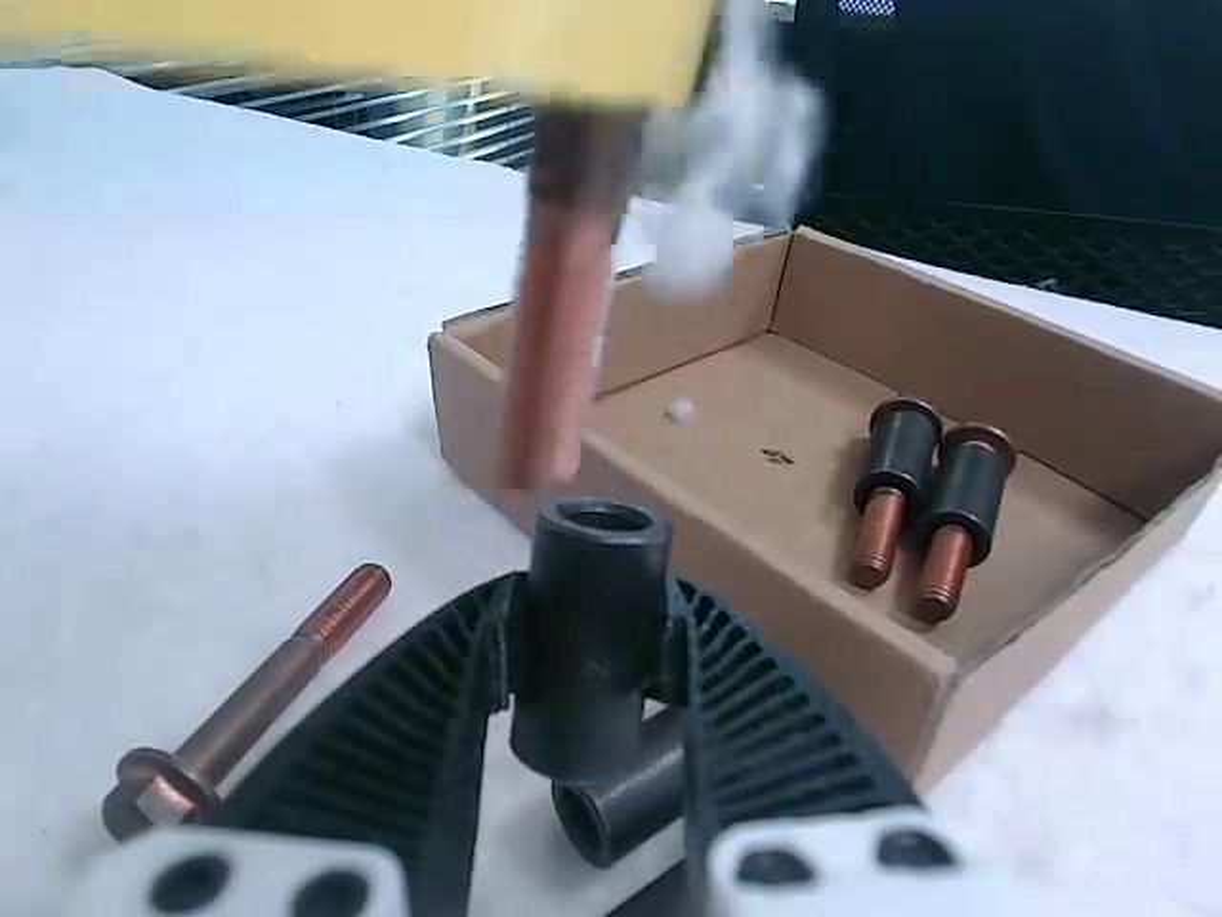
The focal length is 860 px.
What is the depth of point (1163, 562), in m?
0.23
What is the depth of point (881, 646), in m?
0.14
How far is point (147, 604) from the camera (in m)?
0.21
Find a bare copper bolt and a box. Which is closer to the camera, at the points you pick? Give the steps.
Bare copper bolt: at (163, 788), depth ≈ 13.9 cm
Box: at (821, 329), depth ≈ 29.7 cm
Depths: 13.9 < 29.7
Closer: bare copper bolt
